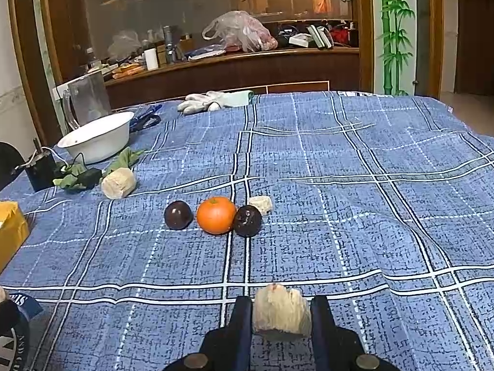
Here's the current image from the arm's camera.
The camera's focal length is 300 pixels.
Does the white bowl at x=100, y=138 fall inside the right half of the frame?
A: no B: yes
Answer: A: no
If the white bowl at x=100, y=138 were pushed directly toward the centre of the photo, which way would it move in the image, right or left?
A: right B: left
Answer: A: right
